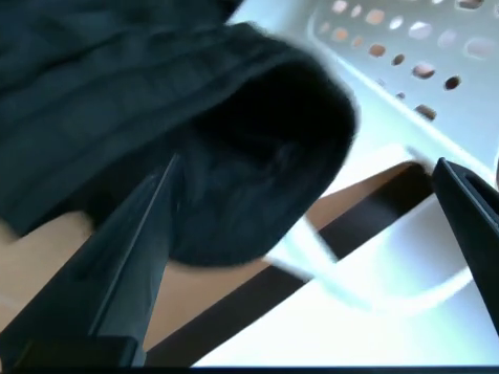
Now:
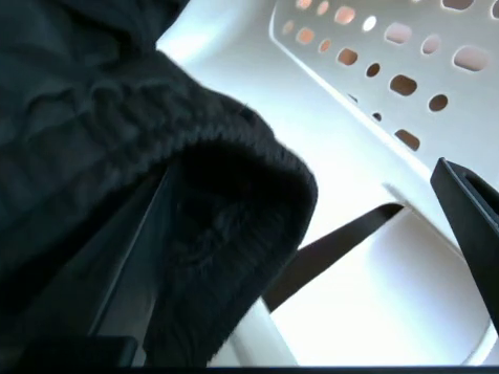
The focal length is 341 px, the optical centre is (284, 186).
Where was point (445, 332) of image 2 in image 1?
[454, 316]
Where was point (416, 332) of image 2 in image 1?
[427, 315]
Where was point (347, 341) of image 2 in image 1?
[361, 322]
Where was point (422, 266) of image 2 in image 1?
[435, 257]
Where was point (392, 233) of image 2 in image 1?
[407, 226]
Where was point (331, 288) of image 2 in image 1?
[348, 275]
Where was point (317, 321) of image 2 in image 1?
[333, 303]
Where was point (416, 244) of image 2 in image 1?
[430, 237]
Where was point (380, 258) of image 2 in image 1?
[395, 249]
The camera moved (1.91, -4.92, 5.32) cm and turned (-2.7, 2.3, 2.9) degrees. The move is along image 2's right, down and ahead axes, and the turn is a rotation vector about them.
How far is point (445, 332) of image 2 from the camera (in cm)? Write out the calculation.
Same point in image 1: (454, 316)
Lens distortion: small
Without the rotation = (454, 316) rotated by (2.7, -2.3, -2.9) degrees = (440, 288)
Parallax in y = 288 − 332 = -44 px
Pixels from centre = 288 − 186 = 102 px
Depth = (focal length × move down − pixels from centre × move ahead) ÷ parallax = (341 × (-4.92) − 102 × 5.32) ÷ (-44) = (-1677.72 − 542.64) ÷ (-44) = -2220.36 ÷ (-44) = 50.5 cm
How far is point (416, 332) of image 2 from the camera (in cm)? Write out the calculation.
Same point in image 1: (427, 315)
Lens distortion: small
Without the rotation = (427, 315) rotated by (2.7, -2.3, -2.9) degrees = (415, 288)
Parallax in y = 288 − 332 = -44 px
Pixels from centre = 288 − 186 = 102 px
Depth = (focal length × move down − pixels from centre × move ahead) ÷ parallax = (341 × (-4.92) − 102 × 5.32) ÷ (-44) = (-1677.72 − 542.64) ÷ (-44) = -2220.36 ÷ (-44) = 50.5 cm
